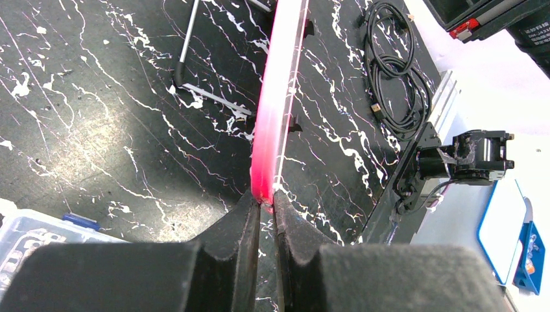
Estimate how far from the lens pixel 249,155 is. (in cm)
Around 34.5cm.
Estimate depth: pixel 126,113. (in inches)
Around 10.7in.
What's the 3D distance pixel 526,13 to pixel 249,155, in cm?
Around 27.2cm.
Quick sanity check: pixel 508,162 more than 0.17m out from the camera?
Yes.
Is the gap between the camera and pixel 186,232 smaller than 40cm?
Yes.
